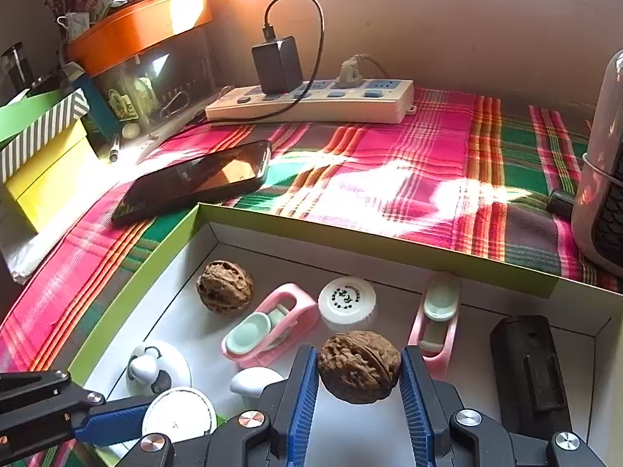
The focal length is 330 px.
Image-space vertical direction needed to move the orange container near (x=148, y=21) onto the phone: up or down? down
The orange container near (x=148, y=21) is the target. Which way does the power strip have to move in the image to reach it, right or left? left
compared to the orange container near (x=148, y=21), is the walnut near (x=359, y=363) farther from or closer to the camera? closer
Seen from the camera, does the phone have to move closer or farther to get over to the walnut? closer
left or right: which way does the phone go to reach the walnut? right
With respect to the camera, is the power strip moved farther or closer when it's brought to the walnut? closer
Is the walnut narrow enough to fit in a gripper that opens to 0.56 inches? no
